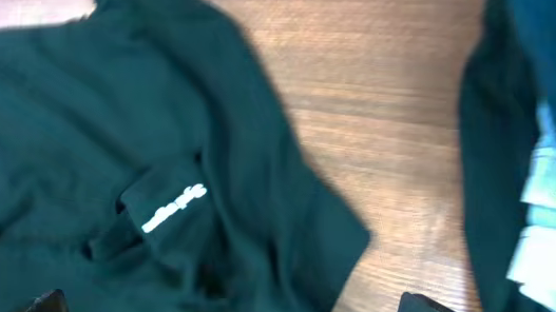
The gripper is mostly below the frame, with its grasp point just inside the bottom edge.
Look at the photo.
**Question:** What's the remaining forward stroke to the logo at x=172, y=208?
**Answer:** 17.6 centimeters

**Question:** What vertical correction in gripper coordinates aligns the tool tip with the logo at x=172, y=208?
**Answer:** down by 6.5 centimeters

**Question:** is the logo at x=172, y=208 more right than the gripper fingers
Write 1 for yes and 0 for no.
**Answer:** 0

